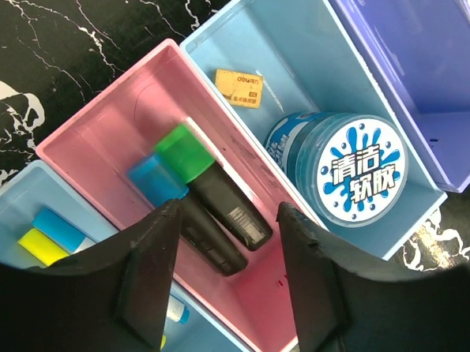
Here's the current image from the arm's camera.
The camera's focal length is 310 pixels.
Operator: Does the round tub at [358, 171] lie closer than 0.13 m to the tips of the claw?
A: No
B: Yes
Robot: B
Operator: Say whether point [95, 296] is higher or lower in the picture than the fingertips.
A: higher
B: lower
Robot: B
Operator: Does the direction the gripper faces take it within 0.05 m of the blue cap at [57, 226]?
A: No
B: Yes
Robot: A
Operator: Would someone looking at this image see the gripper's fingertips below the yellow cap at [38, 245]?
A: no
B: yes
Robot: A
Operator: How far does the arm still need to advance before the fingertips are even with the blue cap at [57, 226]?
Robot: 0.011 m
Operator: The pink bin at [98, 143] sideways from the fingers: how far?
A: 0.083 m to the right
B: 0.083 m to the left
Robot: B
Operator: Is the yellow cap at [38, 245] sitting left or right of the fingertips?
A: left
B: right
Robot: A
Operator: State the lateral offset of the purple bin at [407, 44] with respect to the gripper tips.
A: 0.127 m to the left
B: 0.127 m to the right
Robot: B
